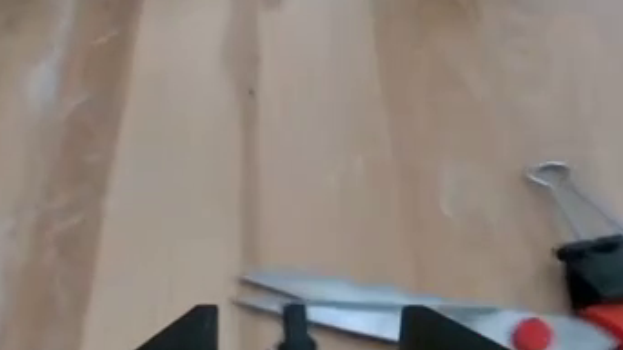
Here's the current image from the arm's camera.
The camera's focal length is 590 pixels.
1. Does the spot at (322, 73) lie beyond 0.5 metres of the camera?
No
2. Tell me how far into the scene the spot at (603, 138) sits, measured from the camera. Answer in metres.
0.219 metres
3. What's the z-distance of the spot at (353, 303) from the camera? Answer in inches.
6.5 inches
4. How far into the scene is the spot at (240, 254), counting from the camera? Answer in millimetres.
171 millimetres
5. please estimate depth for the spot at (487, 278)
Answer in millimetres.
176 millimetres
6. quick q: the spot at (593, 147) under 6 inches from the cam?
No
